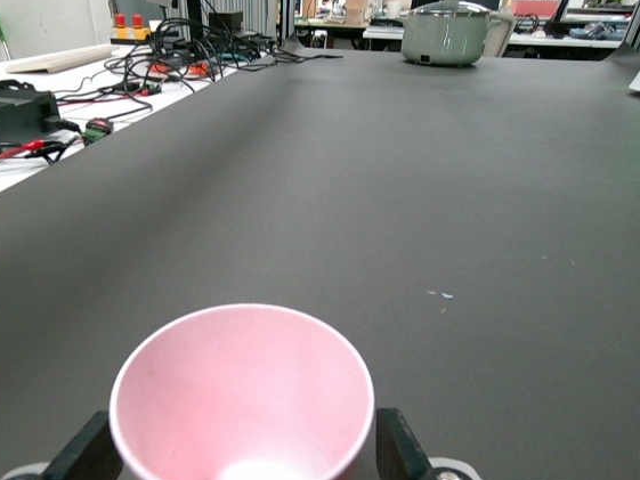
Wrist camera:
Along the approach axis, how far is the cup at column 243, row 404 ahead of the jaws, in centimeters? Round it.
1 cm

